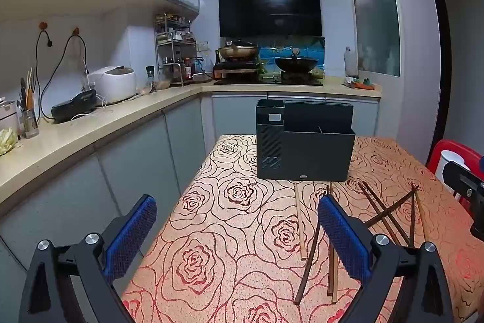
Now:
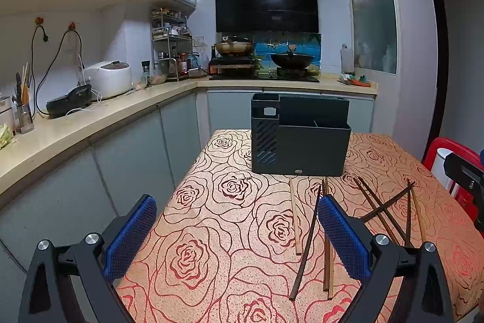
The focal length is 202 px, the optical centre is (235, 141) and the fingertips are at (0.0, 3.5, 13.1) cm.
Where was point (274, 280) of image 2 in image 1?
[279, 285]
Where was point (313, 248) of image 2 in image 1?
[318, 253]
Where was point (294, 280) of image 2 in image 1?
[299, 284]
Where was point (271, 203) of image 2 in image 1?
[277, 209]
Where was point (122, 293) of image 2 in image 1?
[128, 298]
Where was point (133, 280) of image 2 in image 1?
[140, 285]
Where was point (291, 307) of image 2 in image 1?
[296, 311]
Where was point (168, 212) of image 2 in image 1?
[174, 218]
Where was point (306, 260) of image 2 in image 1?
[311, 265]
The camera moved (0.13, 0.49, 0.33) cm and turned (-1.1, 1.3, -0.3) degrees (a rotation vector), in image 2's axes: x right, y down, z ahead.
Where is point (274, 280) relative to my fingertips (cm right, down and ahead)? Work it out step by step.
Match in image 1: (279, 285)
Lens distortion: too large to triangulate
Depth by eye ≈ 20.2 cm
Right of the camera ≈ 4.8 cm
Down from the camera ≈ 17.1 cm
From the fingertips = (right, down, depth) − fingertips = (4.8, 17.1, 20.2) − (0.0, 3.5, 13.1) = (4.8, 13.6, 7.1) cm
Is that point where the fingertips would close? no
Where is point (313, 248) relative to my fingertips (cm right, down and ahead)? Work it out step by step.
Match in image 1: (318, 253)
Lens distortion: too large to triangulate
Depth by eye ≈ 24.3 cm
Right of the camera ≈ 11.1 cm
Down from the camera ≈ 15.2 cm
From the fingertips = (right, down, depth) − fingertips = (11.1, 15.2, 24.3) − (0.0, 3.5, 13.1) = (11.1, 11.7, 11.2) cm
Is that point where the fingertips would close? no
